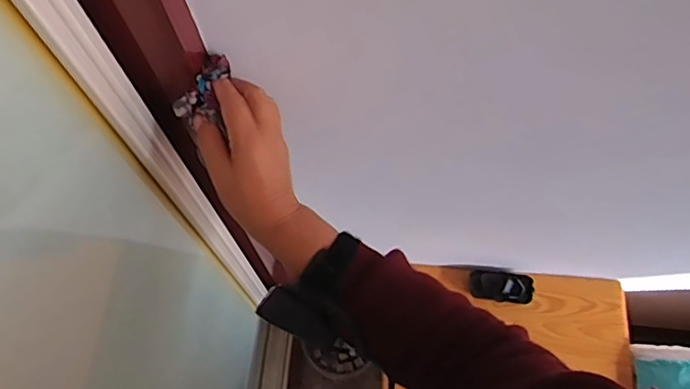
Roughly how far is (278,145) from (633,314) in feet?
2.90

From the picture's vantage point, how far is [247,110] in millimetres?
478

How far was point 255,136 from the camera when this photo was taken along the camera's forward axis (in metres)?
0.47

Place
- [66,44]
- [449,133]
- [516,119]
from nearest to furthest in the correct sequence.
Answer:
[66,44], [516,119], [449,133]

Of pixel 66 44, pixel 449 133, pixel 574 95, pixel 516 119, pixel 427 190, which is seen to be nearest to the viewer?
pixel 66 44

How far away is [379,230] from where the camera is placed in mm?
975

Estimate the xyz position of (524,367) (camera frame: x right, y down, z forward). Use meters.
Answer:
(0.140, 0.135, 0.434)

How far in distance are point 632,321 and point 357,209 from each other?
22.88 inches

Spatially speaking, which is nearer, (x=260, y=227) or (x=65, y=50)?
(x=65, y=50)

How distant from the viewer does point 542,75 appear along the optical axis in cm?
63.6

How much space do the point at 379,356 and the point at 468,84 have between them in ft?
1.25

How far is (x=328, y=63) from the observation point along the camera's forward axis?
2.525 ft

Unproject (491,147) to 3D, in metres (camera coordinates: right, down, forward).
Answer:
(0.205, -0.065, 0.778)

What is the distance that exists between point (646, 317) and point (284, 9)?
34.36 inches

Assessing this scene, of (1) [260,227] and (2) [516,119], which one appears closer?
(1) [260,227]

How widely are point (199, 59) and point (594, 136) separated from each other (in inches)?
18.85

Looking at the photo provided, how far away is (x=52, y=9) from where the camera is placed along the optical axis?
345mm

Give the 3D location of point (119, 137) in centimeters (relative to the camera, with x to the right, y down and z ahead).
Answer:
(-19.0, -4.8, 46.7)

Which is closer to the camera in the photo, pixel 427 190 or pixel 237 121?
pixel 237 121

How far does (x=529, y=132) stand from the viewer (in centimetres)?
72.1

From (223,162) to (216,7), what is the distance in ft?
1.16

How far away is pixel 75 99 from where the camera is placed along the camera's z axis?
1.330 feet

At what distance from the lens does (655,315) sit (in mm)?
1039
